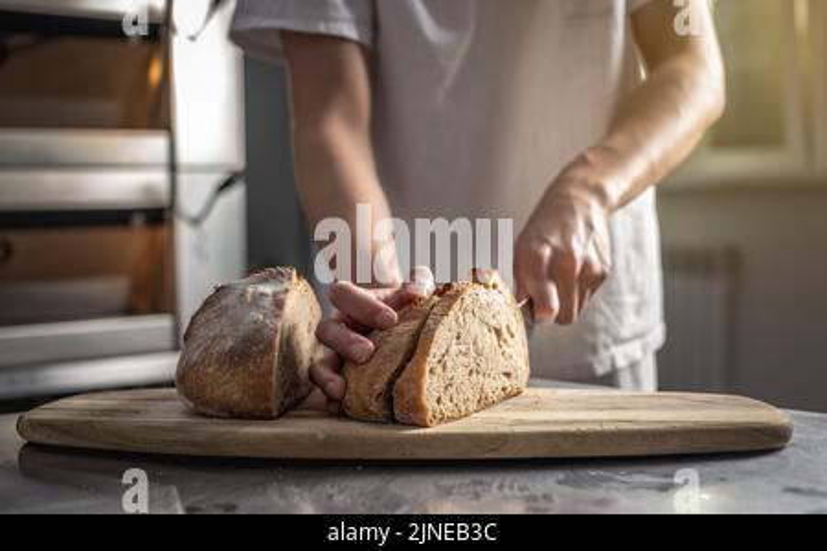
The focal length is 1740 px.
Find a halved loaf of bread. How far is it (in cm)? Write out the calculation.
Position in the image: (250, 348)
Opposite edges: (201, 412), (304, 280)
Size in the image = √((304 - 201)² + (412 - 280)²) = 167 px
Real size ≈ 11.9 cm
Distance from the camera = focal length × real size / size in the image = 1740 × 11.9 / 167 = 124.0 cm
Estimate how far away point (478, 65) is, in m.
1.607
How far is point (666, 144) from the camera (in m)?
1.495
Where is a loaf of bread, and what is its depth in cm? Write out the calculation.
Position in the image: (443, 357)
Opposite edges: (346, 412), (521, 314)
Size in the image = √((521 - 346)² + (412 - 314)²) = 201 px
Real size ≈ 14.2 cm
Distance from the camera = focal length × real size / size in the image = 1740 × 14.2 / 201 = 122.9 cm
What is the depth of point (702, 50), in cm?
156.6
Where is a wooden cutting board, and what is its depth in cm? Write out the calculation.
Position in the image: (454, 439)
Opposite edges: (19, 428), (791, 428)
Size in the image = 791 - 19 = 772 px
Real size ≈ 52.6 cm
Distance from the camera = focal length × real size / size in the image = 1740 × 52.6 / 772 = 118.6 cm
